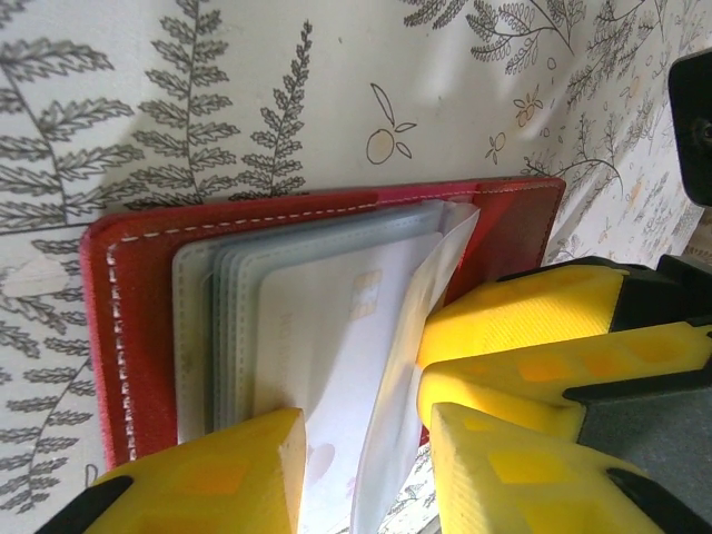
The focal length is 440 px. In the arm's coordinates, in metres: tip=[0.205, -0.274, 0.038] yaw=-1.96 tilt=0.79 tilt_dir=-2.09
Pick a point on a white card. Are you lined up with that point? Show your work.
White card: at (335, 356)
Spot straight below the gripper: (331, 396)
Error right in the image ≈ 0.002 m
Error up in the image ≈ 0.011 m
Image right, in the arm's axes = (cos(yaw), sin(yaw)) = (cos(-1.96), sin(-1.96)) = (-0.379, -0.925)
Image up, in the arm's axes = (-sin(yaw), cos(yaw)) = (0.925, -0.379)
Move = error right · image right + error up · image up = 0.002 · (-0.379, -0.925) + 0.011 · (0.925, -0.379) = (0.009, -0.006) m
Target = tip + move = (0.205, -0.274) + (0.009, -0.006) = (0.214, -0.280) m
Length of the move = √(0.009² + (-0.006)²) = 0.011 m
Lined up (within 0.02 m)? 0.011 < 0.02, so yes
